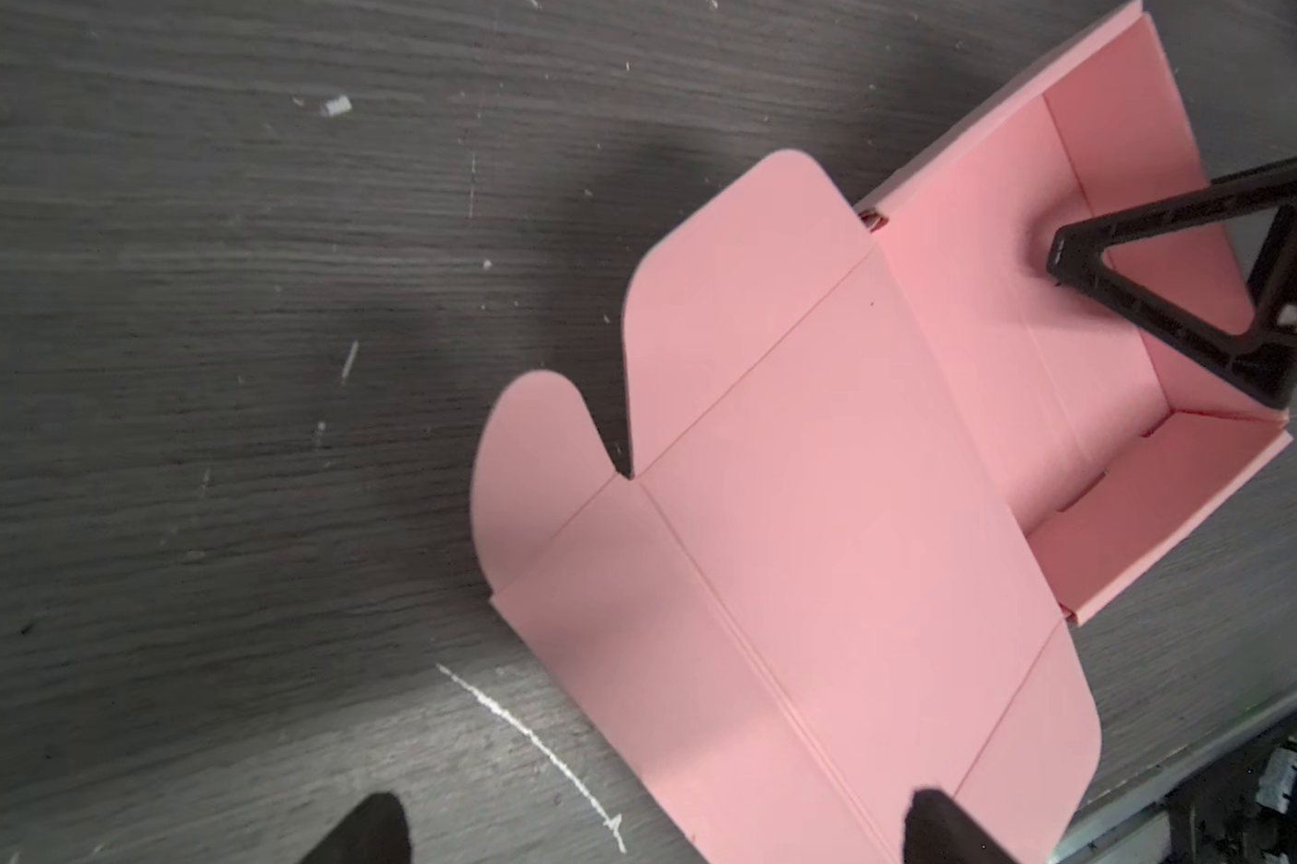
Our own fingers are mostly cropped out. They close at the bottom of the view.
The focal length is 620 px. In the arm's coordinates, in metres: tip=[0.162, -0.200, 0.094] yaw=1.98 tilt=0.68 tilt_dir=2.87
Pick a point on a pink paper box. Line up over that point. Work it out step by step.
Pink paper box: at (923, 450)
Going straight down, the gripper lands at: (506, 692)
Gap right in the picture ≈ 0.099 m
Gap up in the picture ≈ 0.060 m
Picture right, in the arm's axes = (cos(yaw), sin(yaw)) = (cos(1.98), sin(1.98)) = (-0.398, 0.917)
Picture up, in the arm's axes = (-sin(yaw), cos(yaw)) = (-0.917, -0.398)
Move = gap right × picture right + gap up × picture up = 0.099 × (-0.398, 0.917) + 0.060 × (-0.917, -0.398) = (-0.094, 0.067) m
New position = tip + move = (0.162, -0.200) + (-0.094, 0.067) = (0.068, -0.133) m
Distance to move = √((-0.094)² + 0.067²) = 0.115 m
Lined up before the move (within 0.02 m)? 0.115 ≥ 0.02, so no
